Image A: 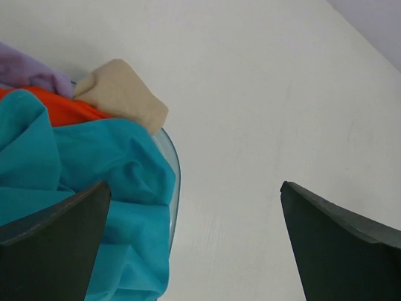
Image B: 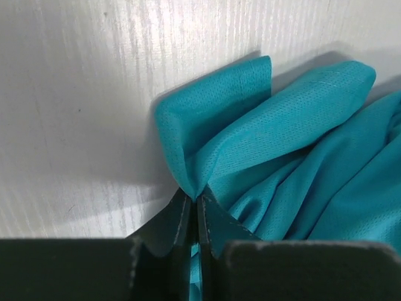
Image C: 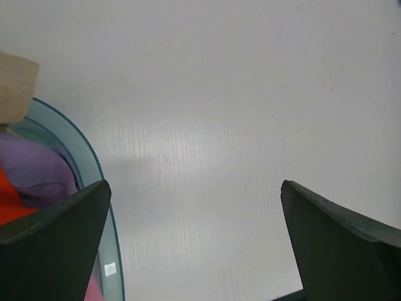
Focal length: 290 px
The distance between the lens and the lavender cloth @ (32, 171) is 21 centimeters.
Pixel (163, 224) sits 30 centimeters from the camera.
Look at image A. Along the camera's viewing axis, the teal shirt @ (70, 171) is 25 centimeters out.
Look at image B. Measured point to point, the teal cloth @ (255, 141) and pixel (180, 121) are 4 centimeters apart.
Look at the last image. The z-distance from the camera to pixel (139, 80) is 29 centimeters.
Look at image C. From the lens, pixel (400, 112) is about 45 centimeters away.
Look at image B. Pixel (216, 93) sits 12 centimeters from the camera.
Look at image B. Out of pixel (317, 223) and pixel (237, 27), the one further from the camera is pixel (317, 223).
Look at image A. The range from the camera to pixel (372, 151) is 71 centimeters.
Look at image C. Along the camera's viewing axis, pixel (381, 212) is 44 centimeters out.
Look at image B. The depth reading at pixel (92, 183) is 12 centimeters.
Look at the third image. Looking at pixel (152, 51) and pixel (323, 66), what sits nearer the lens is pixel (152, 51).
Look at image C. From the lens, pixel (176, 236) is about 31 centimeters away.
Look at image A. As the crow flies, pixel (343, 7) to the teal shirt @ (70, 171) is 71 centimeters.
